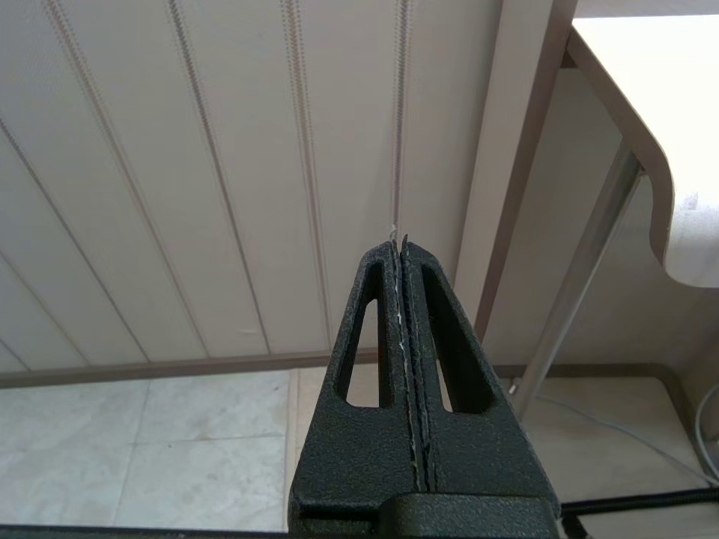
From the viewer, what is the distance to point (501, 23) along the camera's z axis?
1.734ft

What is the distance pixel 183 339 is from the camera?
1.007 meters

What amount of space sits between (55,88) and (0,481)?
767 millimetres

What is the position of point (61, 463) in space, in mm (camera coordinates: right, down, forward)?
(-580, 376, 921)

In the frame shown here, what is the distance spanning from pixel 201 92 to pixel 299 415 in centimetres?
63.1

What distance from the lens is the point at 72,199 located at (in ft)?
2.347

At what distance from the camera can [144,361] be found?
106.4 centimetres

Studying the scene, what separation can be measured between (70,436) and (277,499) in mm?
454

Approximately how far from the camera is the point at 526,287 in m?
0.841

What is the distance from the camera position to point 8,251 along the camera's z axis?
31.07 inches

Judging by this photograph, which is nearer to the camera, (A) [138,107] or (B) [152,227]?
(A) [138,107]

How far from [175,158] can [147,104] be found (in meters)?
0.083

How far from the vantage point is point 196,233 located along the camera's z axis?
0.776 meters

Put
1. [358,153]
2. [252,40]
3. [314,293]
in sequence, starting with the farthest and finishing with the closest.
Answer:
[314,293] > [358,153] > [252,40]

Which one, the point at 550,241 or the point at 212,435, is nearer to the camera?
the point at 550,241

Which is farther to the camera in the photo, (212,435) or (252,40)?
(212,435)

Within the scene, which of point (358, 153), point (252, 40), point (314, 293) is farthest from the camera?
point (314, 293)

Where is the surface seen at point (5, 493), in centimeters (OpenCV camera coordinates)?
(-66.1, 41.9, 88.3)

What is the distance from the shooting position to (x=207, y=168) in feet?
2.242

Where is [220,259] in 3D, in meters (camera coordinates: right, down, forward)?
(-0.238, -0.016, 0.827)

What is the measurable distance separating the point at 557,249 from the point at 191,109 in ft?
1.879

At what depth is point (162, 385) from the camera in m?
1.020

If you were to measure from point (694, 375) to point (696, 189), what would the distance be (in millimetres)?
897
